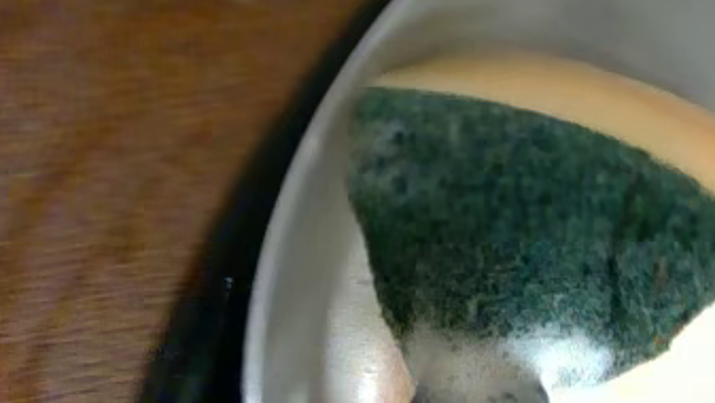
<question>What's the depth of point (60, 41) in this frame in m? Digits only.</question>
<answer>0.125</answer>
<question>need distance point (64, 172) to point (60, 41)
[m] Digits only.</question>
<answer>0.022</answer>
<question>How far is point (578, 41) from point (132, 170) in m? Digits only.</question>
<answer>0.082</answer>
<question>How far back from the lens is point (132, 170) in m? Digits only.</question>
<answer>0.127</answer>
